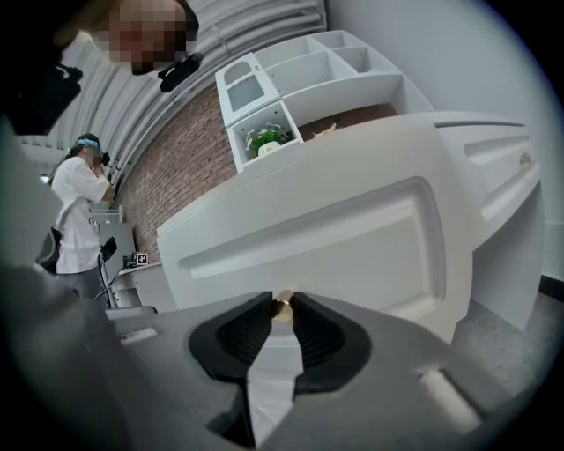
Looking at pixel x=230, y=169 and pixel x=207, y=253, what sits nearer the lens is pixel x=207, y=253.
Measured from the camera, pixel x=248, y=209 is 121 mm away.
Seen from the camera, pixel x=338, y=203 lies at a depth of 104 mm.
